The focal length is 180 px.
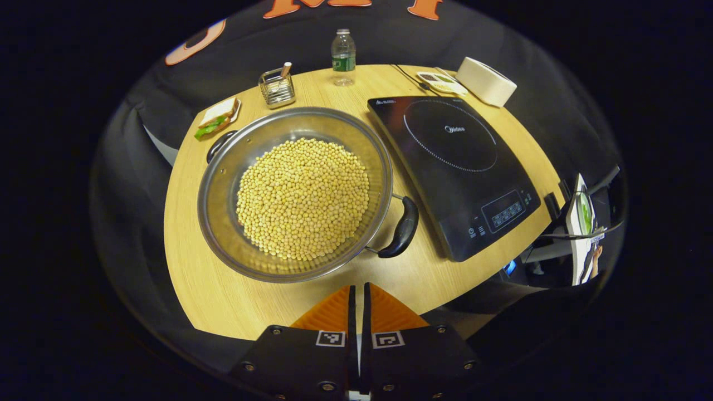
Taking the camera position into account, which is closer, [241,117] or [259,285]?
[259,285]

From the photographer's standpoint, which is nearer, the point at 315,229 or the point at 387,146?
the point at 315,229

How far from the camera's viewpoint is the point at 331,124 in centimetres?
25.1

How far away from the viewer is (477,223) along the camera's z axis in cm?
20.4

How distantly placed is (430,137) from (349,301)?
0.286 meters

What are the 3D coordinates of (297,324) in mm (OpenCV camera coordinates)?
(-37, 85, 82)

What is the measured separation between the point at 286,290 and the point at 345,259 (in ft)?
0.398

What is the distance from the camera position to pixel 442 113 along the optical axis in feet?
0.950

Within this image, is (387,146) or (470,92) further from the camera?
(470,92)

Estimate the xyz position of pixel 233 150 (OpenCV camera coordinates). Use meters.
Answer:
(-0.195, -0.095, 0.220)

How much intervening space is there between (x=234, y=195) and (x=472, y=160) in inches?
15.42

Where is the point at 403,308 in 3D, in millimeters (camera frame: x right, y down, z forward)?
(32, 83, 101)

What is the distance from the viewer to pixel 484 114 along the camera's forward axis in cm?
37.6

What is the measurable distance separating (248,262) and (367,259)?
0.158m

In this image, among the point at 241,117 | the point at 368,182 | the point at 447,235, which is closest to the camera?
the point at 447,235

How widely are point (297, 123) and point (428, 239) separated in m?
0.289

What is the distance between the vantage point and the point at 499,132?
34.8 centimetres

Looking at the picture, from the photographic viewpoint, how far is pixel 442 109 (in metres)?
0.295

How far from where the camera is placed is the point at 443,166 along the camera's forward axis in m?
0.237

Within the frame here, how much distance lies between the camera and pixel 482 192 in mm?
220

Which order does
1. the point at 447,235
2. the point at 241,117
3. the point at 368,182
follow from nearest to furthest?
the point at 447,235 → the point at 368,182 → the point at 241,117

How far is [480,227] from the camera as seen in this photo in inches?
7.91

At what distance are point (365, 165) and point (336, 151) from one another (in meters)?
0.056
